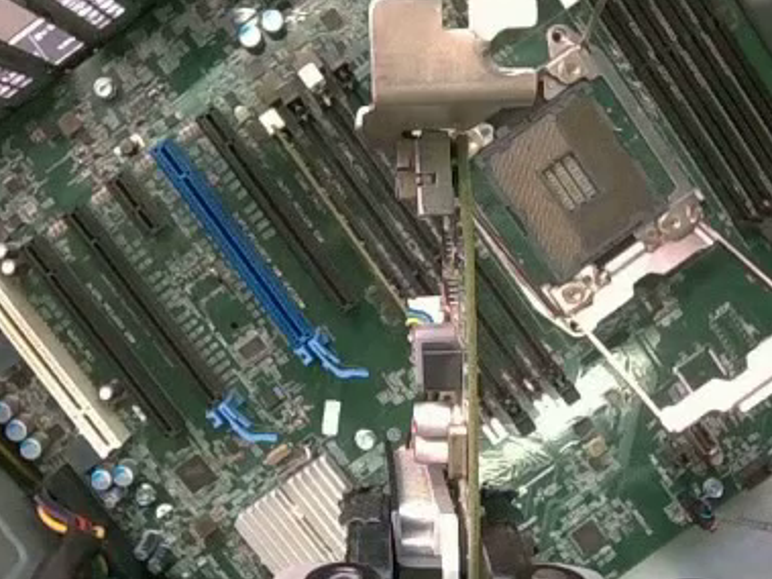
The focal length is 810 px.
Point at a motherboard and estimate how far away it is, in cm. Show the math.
Position in the image: (178, 259)
Endpoints: (95, 488), (736, 7)
Apparent size = √((736 − 95)² + (488 − 7)²) = 801 px
Real size ≈ 30.3 cm
Depth = focal length × real size / apparent size = 810 × 30.3 / 801 = 30.6 cm
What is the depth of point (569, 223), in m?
0.304
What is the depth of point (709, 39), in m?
0.301
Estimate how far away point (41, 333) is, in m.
0.295
